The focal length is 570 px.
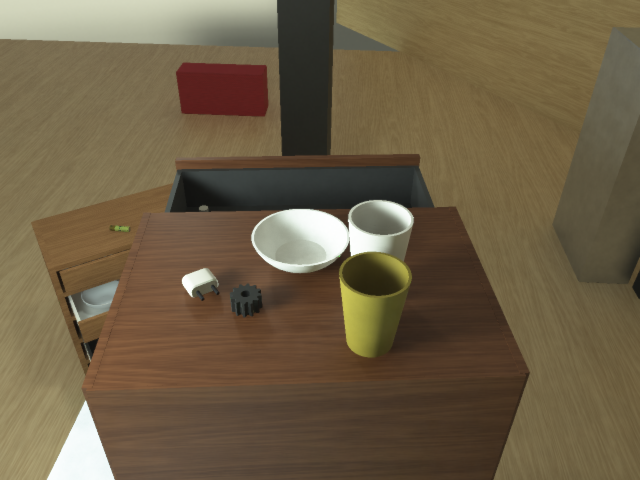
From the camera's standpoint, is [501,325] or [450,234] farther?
[450,234]

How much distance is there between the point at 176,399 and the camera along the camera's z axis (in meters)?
0.580

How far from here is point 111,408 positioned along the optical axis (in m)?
0.583

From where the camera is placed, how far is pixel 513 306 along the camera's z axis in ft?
7.897

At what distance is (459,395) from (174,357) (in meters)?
0.303

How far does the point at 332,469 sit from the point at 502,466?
4.422 feet

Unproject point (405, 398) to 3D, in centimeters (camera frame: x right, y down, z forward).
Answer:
(9.0, 16.6, 59.8)

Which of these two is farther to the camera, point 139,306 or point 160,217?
point 160,217

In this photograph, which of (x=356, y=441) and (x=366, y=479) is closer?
(x=356, y=441)

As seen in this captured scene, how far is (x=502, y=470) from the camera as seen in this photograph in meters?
1.797

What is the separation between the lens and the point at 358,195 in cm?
102.5

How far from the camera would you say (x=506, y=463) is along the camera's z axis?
1817 millimetres

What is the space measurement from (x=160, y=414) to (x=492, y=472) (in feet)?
1.311

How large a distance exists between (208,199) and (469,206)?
225.0 cm

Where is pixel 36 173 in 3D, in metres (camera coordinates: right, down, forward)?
(-1.620, -0.380, 3.262)

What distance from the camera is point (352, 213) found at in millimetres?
630

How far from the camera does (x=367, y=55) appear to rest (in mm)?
4966

